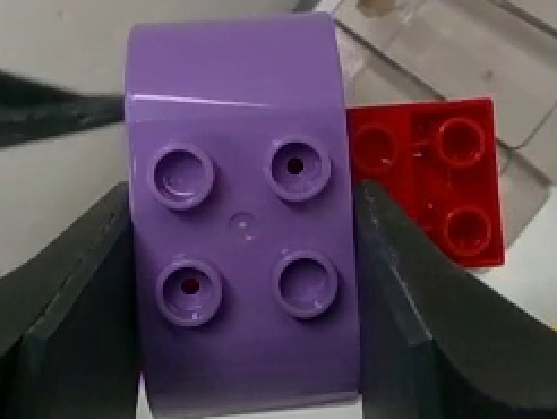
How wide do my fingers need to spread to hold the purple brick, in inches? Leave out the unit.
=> 1.2
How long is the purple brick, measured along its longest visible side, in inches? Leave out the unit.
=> 2.2
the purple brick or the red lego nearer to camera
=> purple brick
